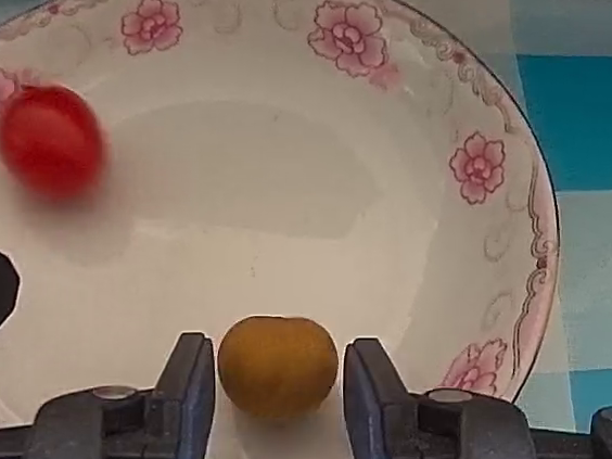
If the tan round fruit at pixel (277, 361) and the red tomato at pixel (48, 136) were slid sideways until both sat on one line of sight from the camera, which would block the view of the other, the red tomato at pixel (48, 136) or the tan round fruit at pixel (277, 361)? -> the tan round fruit
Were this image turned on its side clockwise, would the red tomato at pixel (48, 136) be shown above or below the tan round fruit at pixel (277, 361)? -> above
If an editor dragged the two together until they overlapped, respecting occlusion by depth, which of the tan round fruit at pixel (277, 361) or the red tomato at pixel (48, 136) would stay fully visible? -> the tan round fruit
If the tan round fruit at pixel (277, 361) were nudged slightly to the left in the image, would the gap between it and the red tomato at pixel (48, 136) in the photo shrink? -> yes
